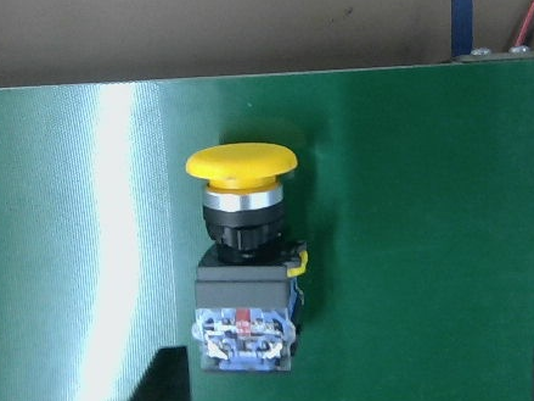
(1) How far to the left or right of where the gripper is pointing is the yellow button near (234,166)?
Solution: Left: 41 millimetres
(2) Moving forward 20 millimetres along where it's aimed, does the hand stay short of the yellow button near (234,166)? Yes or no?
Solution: Yes
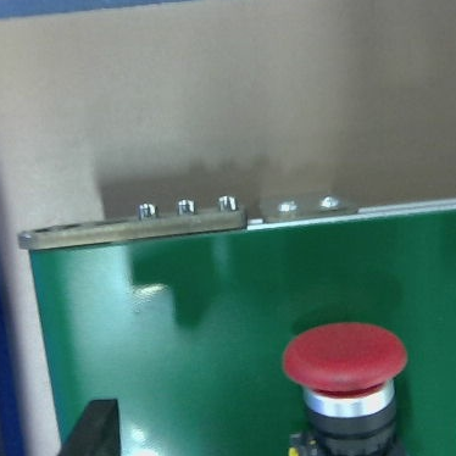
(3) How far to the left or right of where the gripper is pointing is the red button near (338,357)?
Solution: Right: 17 millimetres
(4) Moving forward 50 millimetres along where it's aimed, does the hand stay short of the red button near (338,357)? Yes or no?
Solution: No
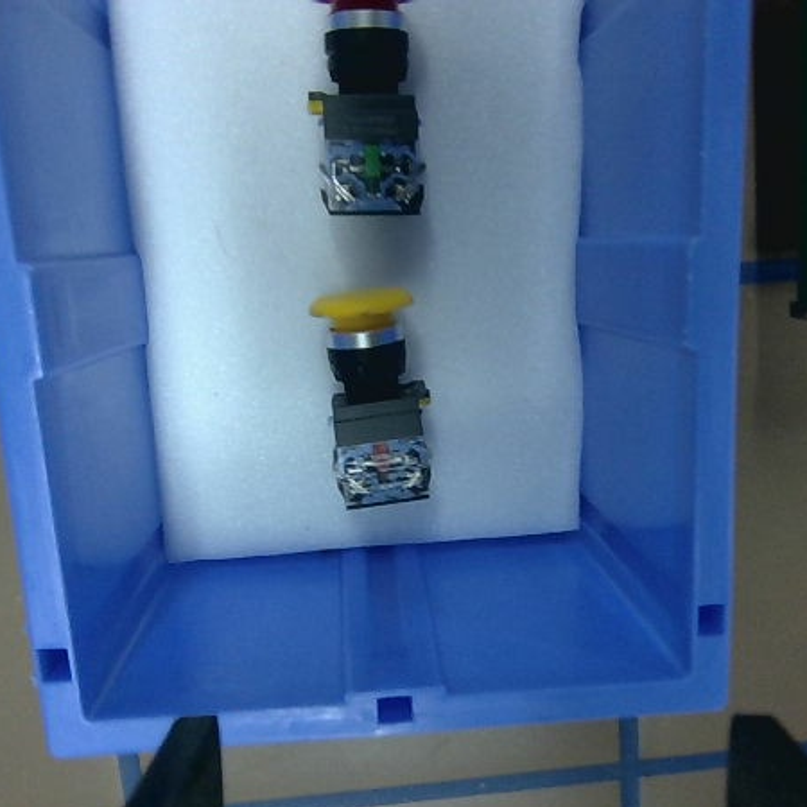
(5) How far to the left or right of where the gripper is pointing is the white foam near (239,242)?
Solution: Left: 83 millimetres
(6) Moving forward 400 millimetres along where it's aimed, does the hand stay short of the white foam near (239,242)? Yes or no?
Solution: No
